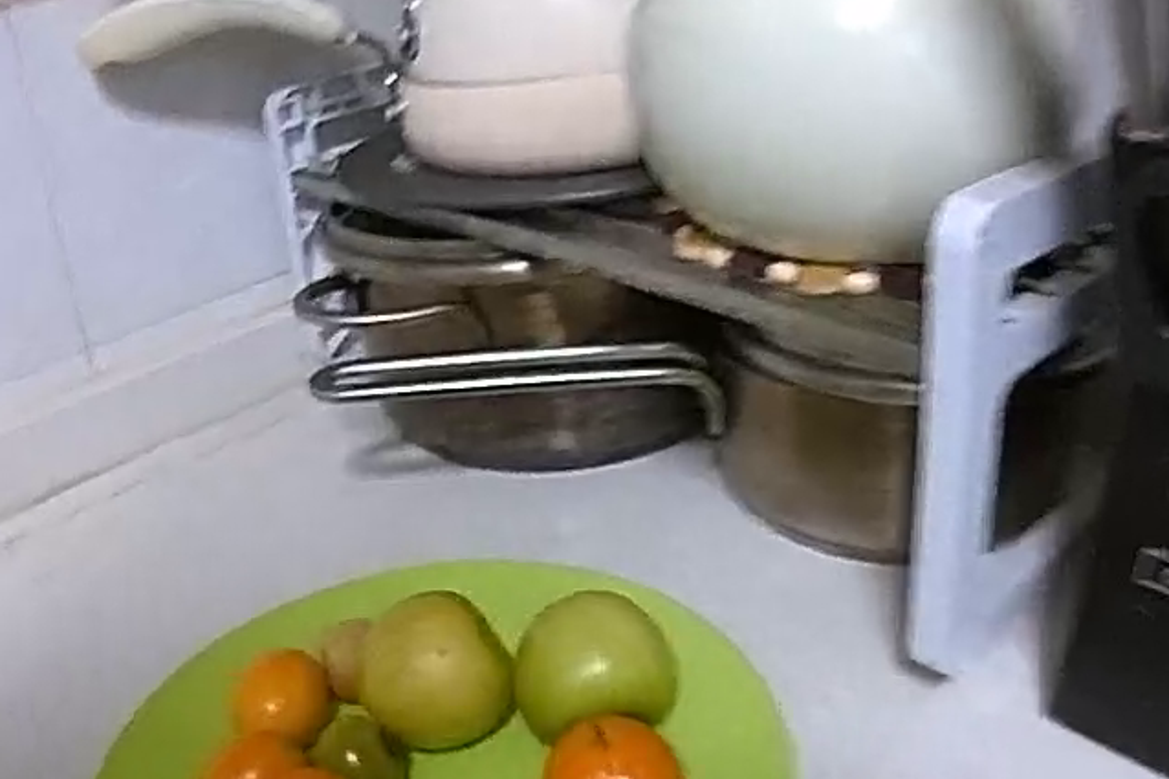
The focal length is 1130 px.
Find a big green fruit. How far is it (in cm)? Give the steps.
Location: (598, 655)
Edge pixels: (515, 677), (669, 648)
Apparent span = √((669 − 515)² + (677 − 648)²) = 157 px
Physical span ≈ 4.7 cm
Depth = focal length × physical span / apparent span = 1130 × 4.7 / 157 = 33.8 cm
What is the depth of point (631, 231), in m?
0.404
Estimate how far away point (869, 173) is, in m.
0.309
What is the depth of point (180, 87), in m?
0.516
